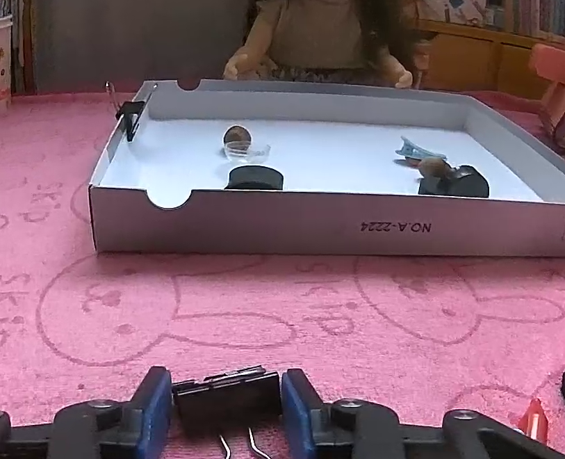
- depth at the surface at x=333, y=455: 9.9cm.
- the surface at x=172, y=362 z distance from camera: 18.6cm.
- Euclidean distance the black metal binder clip at x=227, y=403 to the flat grey cardboard box at x=354, y=232: 12.7cm.
- farther target (the flat grey cardboard box at x=354, y=232, the black metal binder clip at x=227, y=403): The flat grey cardboard box.
- more distant of the surface at x=493, y=188 / the surface at x=534, y=10: The surface at x=534, y=10.
- depth to the surface at x=251, y=300: 22.3cm.
- the surface at x=520, y=55 observed depth: 59.0cm.
- lens-to-surface at x=120, y=36 distance: 51.9cm.
